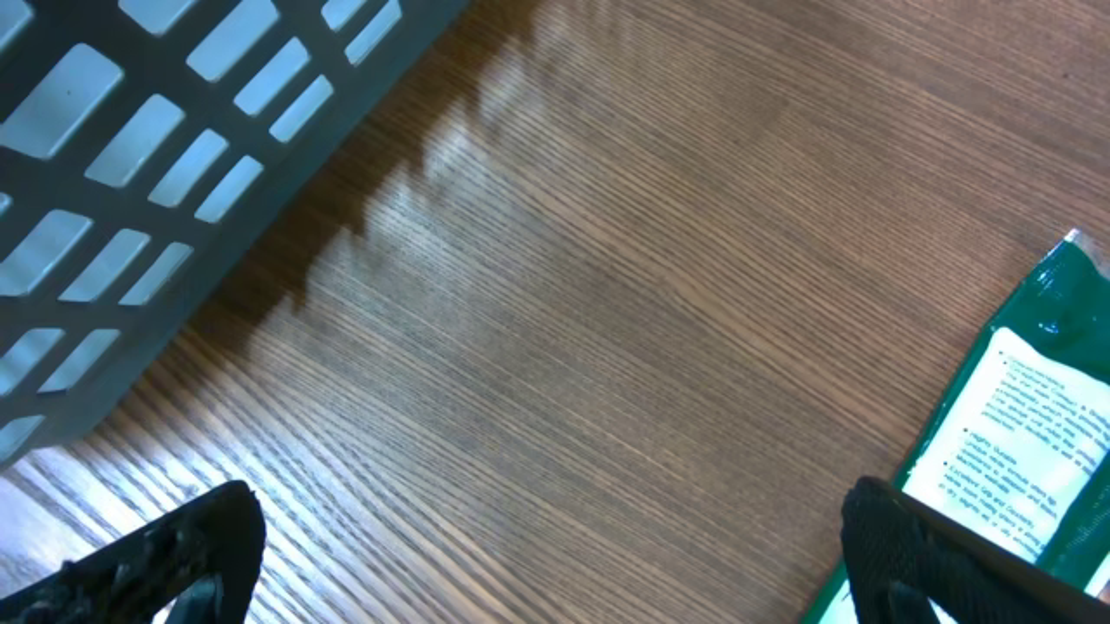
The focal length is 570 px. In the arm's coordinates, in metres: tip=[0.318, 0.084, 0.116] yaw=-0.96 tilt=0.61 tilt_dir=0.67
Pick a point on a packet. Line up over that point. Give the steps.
Packet: pixel (1008, 465)
Where the gripper would land: (566, 448)
Error right in the picture ≈ 0.160 m
Error up in the picture ≈ -0.003 m
Picture right, in the arm's axes = (cos(yaw), sin(yaw)) = (cos(-0.96), sin(-0.96)) = (0.574, -0.819)
Picture up, in the arm's axes = (-sin(yaw), cos(yaw)) = (0.819, 0.574)
Move = error right · picture right + error up · picture up = 0.160 · (0.574, -0.819) + (-0.003) · (0.819, 0.574) = (0.089, -0.133) m
New position = tip + move = (0.318, 0.084) + (0.089, -0.133) = (0.407, -0.049) m
Length of the move = √(0.089² + (-0.133)²) = 0.160 m
Lined up to begin with (within 0.02 m)? 0.160 ≥ 0.02, so no
